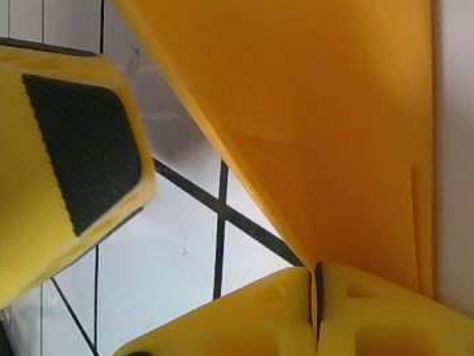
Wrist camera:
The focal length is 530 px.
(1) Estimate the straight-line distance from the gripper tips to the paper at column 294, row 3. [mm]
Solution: roughly 52 millimeters
